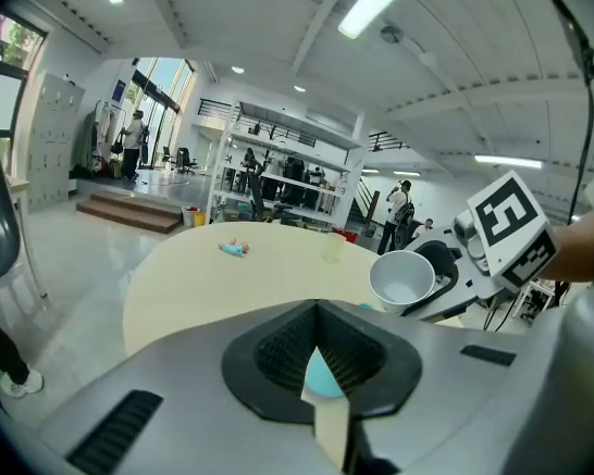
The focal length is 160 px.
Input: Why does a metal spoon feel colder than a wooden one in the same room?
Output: Metal conducts heat away from your hand faster than wood does.
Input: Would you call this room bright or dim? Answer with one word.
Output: Bright
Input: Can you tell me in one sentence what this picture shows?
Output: A wide-angle view from a gripper shows a pale round-edged table with a few small items on it, in a bright workshop-like room with shelving and several people in the background.
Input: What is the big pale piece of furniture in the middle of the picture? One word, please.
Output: Table
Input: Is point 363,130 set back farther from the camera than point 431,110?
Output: Yes
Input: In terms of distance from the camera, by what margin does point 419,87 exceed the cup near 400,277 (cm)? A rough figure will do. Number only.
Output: 118
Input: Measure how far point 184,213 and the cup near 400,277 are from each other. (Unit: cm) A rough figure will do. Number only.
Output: 272
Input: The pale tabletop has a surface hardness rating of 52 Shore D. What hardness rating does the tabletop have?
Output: 52 Shore D
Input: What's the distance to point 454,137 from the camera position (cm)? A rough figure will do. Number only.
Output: 202
